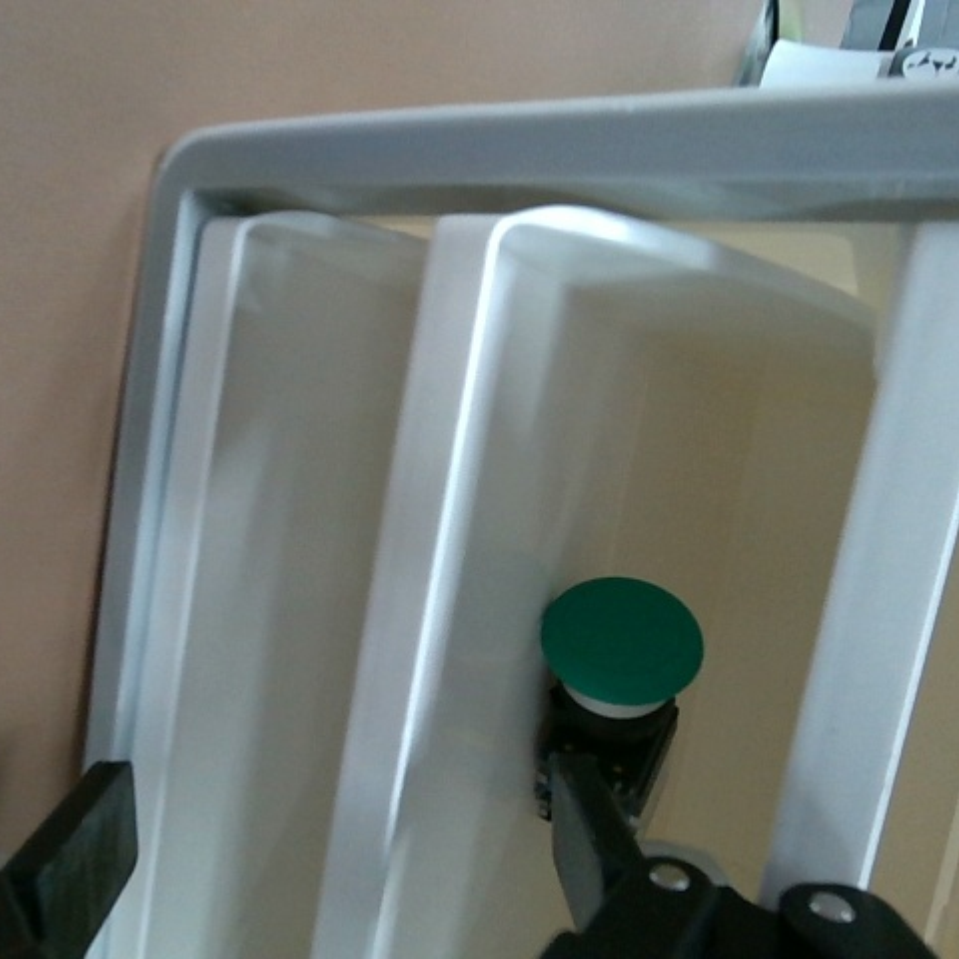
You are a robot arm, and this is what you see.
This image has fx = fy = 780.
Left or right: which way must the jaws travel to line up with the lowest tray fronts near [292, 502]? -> Left.
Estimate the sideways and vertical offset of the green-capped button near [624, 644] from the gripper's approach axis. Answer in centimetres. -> Right: 6.5 cm / up: 2.3 cm.
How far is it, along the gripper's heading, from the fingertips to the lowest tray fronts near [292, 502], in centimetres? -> 3.6 cm.
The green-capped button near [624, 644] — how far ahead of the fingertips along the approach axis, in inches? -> 0.9 in.
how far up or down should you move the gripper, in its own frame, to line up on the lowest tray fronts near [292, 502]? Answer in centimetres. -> Up: 5.6 cm.
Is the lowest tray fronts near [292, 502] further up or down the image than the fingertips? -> Up.
